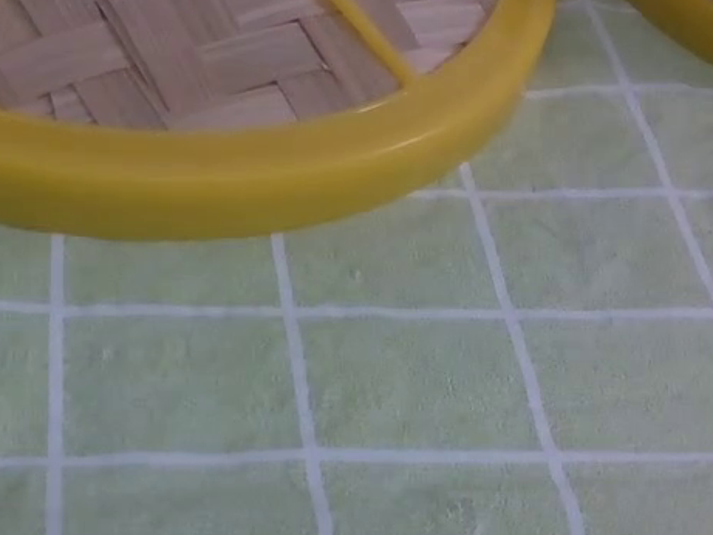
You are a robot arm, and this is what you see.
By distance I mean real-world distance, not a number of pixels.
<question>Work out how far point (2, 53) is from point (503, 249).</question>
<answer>11.9 cm.</answer>
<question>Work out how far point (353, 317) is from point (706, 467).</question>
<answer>7.6 cm.</answer>
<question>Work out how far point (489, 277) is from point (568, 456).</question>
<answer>5.0 cm.</answer>
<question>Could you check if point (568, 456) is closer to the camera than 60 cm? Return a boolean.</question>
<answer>True</answer>
